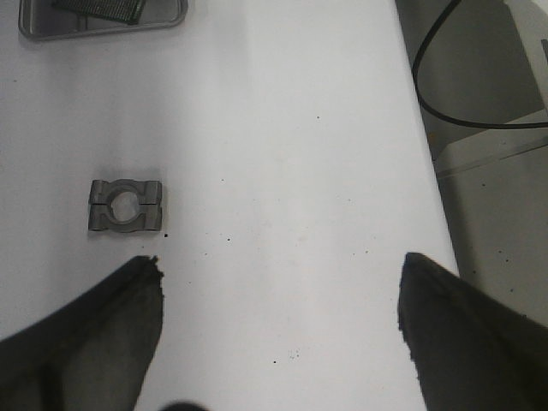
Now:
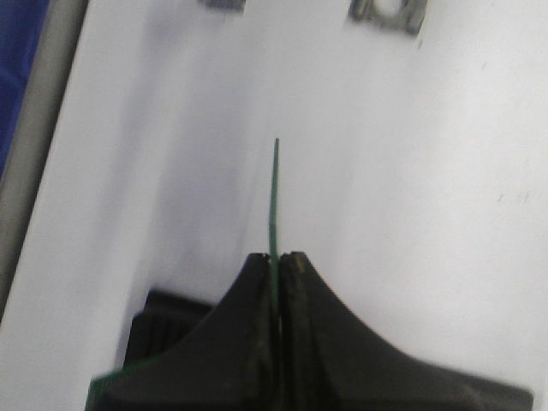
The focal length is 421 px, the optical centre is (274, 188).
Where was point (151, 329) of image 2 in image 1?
out of view
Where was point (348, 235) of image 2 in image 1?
out of view
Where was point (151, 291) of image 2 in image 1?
out of view
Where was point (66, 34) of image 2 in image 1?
out of view
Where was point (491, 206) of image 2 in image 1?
[269, 362]
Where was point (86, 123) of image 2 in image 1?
out of view
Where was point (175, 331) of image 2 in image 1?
out of view
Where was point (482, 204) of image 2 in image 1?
[260, 362]
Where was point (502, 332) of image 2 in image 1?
out of view
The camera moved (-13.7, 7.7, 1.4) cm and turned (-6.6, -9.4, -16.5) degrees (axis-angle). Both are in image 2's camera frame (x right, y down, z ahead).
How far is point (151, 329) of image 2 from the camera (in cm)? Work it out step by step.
In image 1: out of view, so can't triangulate
Depth ≈ 28.5 cm
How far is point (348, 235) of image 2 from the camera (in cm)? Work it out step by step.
In image 1: out of view, so can't triangulate
Depth ≈ 31.0 cm
